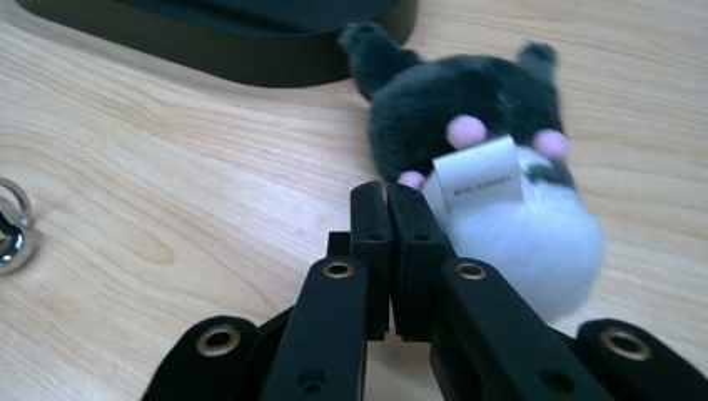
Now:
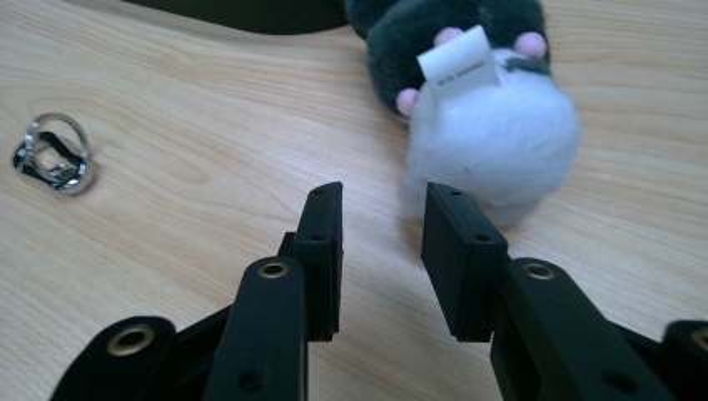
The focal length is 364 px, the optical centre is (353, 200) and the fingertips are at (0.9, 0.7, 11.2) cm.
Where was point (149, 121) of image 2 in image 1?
[109, 181]
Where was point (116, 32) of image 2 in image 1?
[78, 70]
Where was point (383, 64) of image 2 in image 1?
[386, 138]
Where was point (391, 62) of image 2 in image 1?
[396, 138]
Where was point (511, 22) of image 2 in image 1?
[531, 114]
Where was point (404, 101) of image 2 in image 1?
[407, 184]
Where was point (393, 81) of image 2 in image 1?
[395, 158]
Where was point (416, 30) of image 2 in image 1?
[428, 109]
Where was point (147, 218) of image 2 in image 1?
[97, 307]
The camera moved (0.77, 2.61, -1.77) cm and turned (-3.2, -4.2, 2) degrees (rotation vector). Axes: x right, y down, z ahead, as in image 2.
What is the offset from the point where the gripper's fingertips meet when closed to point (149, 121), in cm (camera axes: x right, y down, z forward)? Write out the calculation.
In image 1: (109, 181)
Lens distortion: small
Corrected for the turn = (109, 181) rotated by (3.2, 4.2, -2) degrees = (144, 170)
Disparity in y = 170 - 121 = 49 px
Pixels from centre = 170 - 200 = -30 px
Depth = (focal length · move down - pixels from centre · move ahead) / disparity = (364 · 2.61 - (-30) · (-1.77)) / 49 = (950.04 - 53.1) / 49 = 896.94 / 49 = 18.3 cm
Right of the camera = (x - centre x) · depth / focal length = (149 - 353) · 18.3 / 364 = -10.3 cm
Down from the camera = (y - centre y) · depth / focal length = (121 - 200) · 18.3 / 364 = -4.0 cm
Offset = (right, down, depth) - fingertips = (-10.3, -4.0, 18.3) - (0.9, 0.7, 11.2) = (-11.2, -4.7, 7.1) cm
Would closing now pinch that exact spot? no
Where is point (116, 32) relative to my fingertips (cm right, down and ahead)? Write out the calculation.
In image 1: (78, 70)
Lens distortion: small
Corrected for the turn = (78, 70) rotated by (3.2, 4.2, -2) degrees = (108, 63)
Disparity in y = 63 - 32 = 31 px
Pixels from centre = 63 - 200 = -137 px
Depth = (focal length · move down - pixels from centre · move ahead) / disparity = (364 · 2.61 - (-137) · (-1.77)) / 31 = (950.04 - 242.49) / 31 = 707.55 / 31 = 22.8 cm
Right of the camera ≈ -15.0 cm
Down from the camera ≈ -10.6 cm
Offset = (right, down, depth) - fingertips = (-15.0, -10.6, 22.8) - (0.9, 0.7, 11.2) = (-15.9, -11.3, 11.6) cm
Would closing now pinch that exact spot? no
